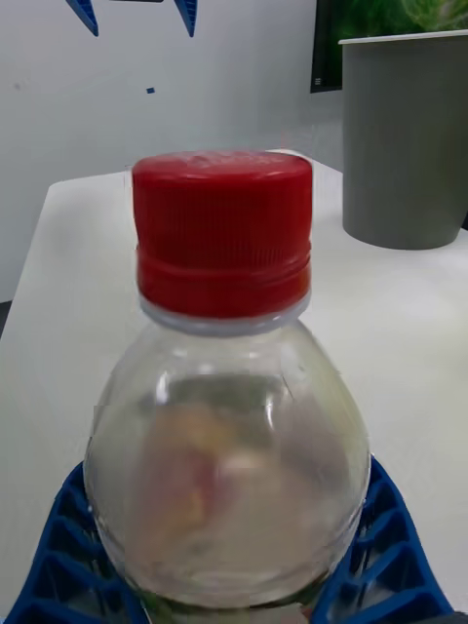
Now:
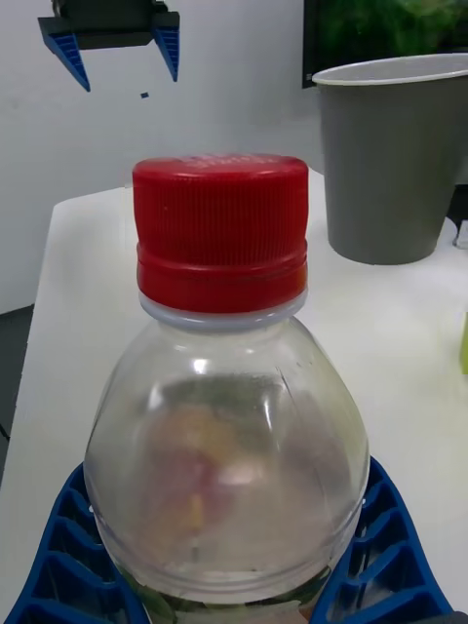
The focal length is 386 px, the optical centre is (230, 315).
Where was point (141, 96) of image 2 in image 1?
[147, 91]
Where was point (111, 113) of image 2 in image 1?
[115, 106]
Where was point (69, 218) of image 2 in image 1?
[65, 198]
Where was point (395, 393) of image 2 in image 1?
[425, 377]
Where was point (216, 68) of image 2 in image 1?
[224, 68]
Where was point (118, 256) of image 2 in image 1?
[115, 234]
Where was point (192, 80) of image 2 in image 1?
[199, 78]
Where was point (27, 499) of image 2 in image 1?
out of view
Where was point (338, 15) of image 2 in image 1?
[349, 18]
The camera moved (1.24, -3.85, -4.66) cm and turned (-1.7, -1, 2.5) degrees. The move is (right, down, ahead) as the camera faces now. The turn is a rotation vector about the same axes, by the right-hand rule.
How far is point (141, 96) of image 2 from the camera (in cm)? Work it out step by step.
Same point in image 1: (147, 91)
Lens distortion: small
Without the rotation = (147, 91) rotated by (1.7, 1, -2.5) degrees = (143, 80)
Parallax in y = 80 − 96 = -16 px
Pixels from centre = 80 − 315 = -235 px
Depth = (focal length × move down − pixels from centre × move ahead) / parallax = (386 × (-3.85) − (-235) × (-4.66)) / (-16) = (-1486.1 − 1095.1) / (-16) = -2581.2 / (-16) = 161.3 cm
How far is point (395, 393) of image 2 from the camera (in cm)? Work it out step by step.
Same point in image 1: (425, 377)
Lens distortion: small
Without the rotation = (425, 377) rotated by (1.7, 1, -2.5) degrees = (435, 357)
Parallax in x = 435 − 395 = 40 px
Pixels from centre = 435 − 230 = 205 px
Depth = (focal length × move right − pixels from centre × move ahead) / parallax = (386 × 1.24 − 205 × (-4.66)) / 40 = (478.64 − (-955.3)) / 40 = 1433.94 / 40 = 35.8 cm
